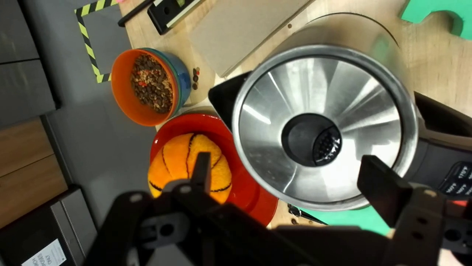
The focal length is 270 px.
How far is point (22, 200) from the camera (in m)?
2.03
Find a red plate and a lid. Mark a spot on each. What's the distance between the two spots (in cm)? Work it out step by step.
Red plate: pixel (249, 197), depth ≈ 48.5 cm
Lid: pixel (318, 117), depth ≈ 16.6 cm
Gap across the image ≈ 12.7 cm
Depth gap = 48.5 − 16.6 = 31.9 cm
Straight-line distance = √(gap across the image² + depth gap²) = √(12.7² + 31.9²) = 34.3 cm
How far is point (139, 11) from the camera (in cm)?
44.4
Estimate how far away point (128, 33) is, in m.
0.47
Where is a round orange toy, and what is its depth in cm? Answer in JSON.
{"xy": [172, 164], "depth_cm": 41.2}
